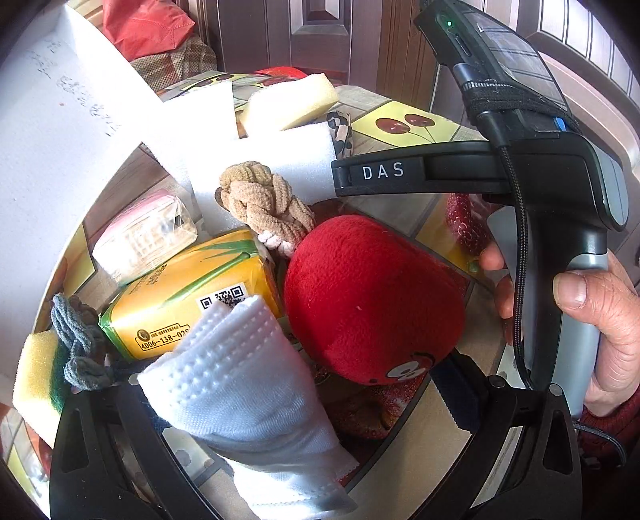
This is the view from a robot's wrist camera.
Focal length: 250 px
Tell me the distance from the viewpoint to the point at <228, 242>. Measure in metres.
0.098 metres

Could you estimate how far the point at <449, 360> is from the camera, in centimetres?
7.8 centimetres

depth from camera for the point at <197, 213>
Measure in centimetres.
15.3 centimetres

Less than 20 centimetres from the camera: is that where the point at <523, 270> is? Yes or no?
Yes

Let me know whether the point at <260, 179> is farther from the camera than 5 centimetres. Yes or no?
Yes

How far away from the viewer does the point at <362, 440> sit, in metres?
0.084 metres

